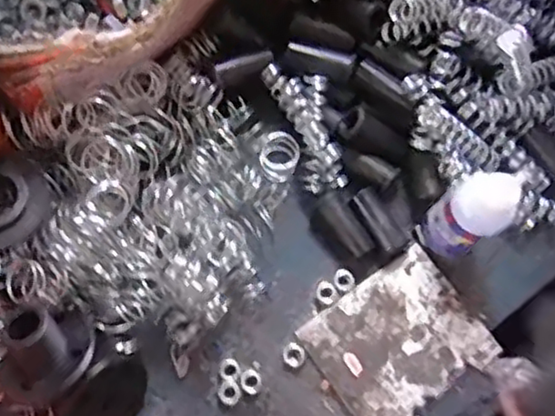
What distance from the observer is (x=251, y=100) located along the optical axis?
1.099 ft

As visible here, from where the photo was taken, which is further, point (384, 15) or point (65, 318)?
point (384, 15)

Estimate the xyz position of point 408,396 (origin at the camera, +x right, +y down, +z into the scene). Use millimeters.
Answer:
(58, 85, 314)

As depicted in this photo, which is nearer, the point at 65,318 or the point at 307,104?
the point at 65,318

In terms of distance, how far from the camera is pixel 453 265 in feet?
1.12

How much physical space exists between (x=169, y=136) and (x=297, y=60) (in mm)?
75

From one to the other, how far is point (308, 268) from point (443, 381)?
0.260ft

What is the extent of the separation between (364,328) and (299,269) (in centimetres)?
4.1

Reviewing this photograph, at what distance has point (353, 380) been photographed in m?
0.31

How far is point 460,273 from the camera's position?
34.0 centimetres

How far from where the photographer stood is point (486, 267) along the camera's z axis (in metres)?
0.34

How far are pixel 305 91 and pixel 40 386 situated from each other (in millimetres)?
179

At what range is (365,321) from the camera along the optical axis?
0.32 metres

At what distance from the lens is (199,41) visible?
33.4cm

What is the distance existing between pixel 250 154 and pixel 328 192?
4.3 cm

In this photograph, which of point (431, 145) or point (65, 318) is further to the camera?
point (431, 145)

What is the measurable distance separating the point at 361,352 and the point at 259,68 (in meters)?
0.14

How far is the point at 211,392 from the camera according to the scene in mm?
310

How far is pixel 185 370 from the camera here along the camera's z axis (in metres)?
0.31

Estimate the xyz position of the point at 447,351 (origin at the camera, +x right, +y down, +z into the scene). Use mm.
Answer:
(78, 66, 322)

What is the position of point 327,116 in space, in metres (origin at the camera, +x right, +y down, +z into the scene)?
(0.024, -0.045, 0.337)
